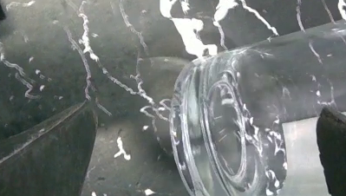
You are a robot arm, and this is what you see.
- Which of the spot at (32, 74) and the spot at (54, 185) is at the front, depth-wise? Answer in a sentence.
- That would be the spot at (54, 185).
- More than 5.9 in between the camera and the spot at (239, 45)? Return a boolean.
- true
- Please estimate how far the spot at (15, 65) lies from the spot at (309, 142). Tell me briefly.
- 6.2 in or so.
- Depth-wise, how much farther is the spot at (71, 89) than the spot at (309, 142)? Tell me briefly.
- By about 2.7 in.
- camera to the spot at (15, 65) longer than camera to the spot at (158, 107)? Return a boolean.
- false
- Find the real distance, not the image one, between the spot at (32, 74) and the spot at (239, 45). Tell me briefly.
- roughly 5.2 in
